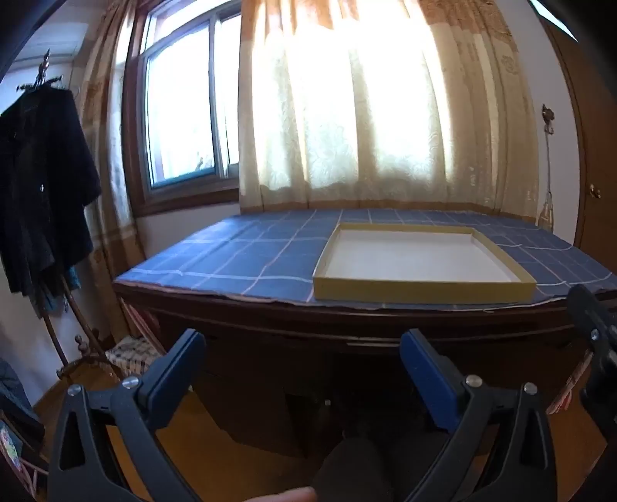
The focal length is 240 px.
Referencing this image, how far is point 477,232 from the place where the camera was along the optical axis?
0.397 meters

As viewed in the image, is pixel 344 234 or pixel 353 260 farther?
pixel 344 234

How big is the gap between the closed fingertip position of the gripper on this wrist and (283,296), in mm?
169

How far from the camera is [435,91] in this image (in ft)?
1.676

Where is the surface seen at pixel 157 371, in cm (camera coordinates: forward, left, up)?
(7.0, 5.4, -4.0)

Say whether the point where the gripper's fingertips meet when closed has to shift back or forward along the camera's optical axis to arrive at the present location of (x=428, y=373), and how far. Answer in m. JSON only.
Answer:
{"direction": "back", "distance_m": 0.054}

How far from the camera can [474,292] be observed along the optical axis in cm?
22.8

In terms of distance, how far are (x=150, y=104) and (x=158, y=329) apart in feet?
4.197

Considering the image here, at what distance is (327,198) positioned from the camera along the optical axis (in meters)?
0.796

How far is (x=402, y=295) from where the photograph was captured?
0.845 feet

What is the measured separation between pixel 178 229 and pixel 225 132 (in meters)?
0.525

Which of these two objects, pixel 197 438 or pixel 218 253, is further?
pixel 197 438

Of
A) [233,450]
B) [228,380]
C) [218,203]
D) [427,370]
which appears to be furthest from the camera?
[218,203]

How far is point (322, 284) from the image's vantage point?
285mm

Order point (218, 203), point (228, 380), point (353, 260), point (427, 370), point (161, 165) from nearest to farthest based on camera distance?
1. point (427, 370)
2. point (353, 260)
3. point (228, 380)
4. point (218, 203)
5. point (161, 165)

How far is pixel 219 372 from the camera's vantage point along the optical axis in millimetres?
470

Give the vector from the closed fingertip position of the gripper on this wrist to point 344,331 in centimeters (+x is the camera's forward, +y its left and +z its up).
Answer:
(15.5, -5.4, -5.0)

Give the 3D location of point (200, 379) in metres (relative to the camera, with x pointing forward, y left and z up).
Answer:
(0.522, 0.264, -0.300)

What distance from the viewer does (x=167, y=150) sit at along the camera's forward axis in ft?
3.362

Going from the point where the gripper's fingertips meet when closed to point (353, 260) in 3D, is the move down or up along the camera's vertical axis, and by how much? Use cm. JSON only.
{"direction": "up", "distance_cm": 4.1}

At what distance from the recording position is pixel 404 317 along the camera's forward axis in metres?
0.250

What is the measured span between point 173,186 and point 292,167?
0.704m

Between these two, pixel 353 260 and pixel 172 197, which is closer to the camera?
pixel 353 260

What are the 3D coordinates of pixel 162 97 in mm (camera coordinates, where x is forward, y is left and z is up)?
(892, 774, 928)

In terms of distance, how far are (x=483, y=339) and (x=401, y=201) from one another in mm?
590

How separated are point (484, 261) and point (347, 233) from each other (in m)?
0.292

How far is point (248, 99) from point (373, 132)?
450 millimetres
